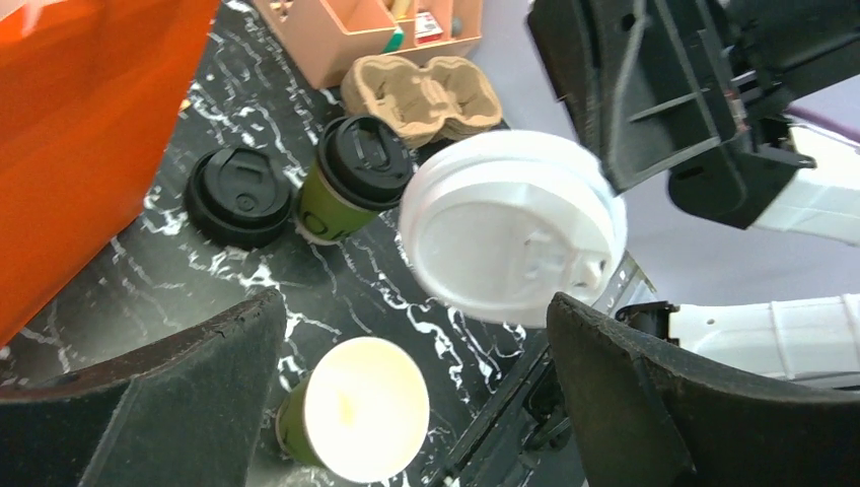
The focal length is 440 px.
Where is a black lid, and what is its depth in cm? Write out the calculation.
Pixel: (237, 190)
Edge pixels: (230, 245), (245, 149)
Span in pixels = sqrt((245 - 230)^2 + (245 - 149)^2) = 97 px
True span: about 8.7 cm
Depth = focal length * true span / span in pixels = 440 * 8.7 / 97 = 39.5 cm
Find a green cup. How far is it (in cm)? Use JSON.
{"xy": [359, 175], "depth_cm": 33.8}
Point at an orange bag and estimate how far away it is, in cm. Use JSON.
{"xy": [96, 71], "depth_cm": 15.3}
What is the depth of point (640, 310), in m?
0.473
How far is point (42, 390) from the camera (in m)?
0.067
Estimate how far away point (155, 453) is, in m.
0.077
